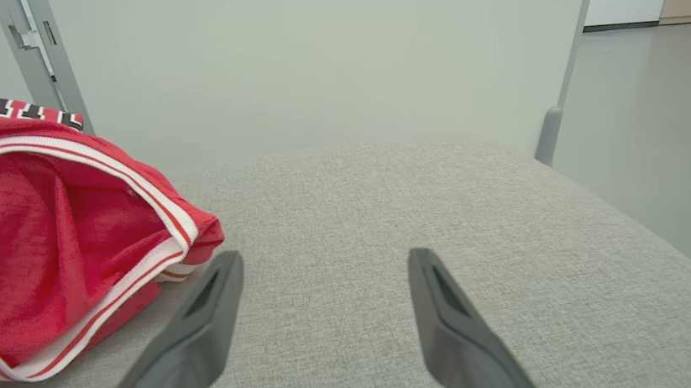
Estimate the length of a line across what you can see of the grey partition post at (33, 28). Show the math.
Physical size ≈ 8.1 cm
Edges: (7, 38), (56, 21)
Size in pixels = √((56 - 7)² + (38 - 21)²) = 52 px
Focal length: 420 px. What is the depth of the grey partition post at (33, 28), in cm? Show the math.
Depth = focal length · physical size / size in pixels = 420 · 8.1 / 52 = 65.4 cm
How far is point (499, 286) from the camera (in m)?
0.266
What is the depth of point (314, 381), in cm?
21.6
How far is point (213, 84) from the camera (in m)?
0.725
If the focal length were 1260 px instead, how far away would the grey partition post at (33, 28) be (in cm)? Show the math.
Depth = focal length · physical size / size in pixels = 1260 · 8.1 / 52 = 196.3 cm
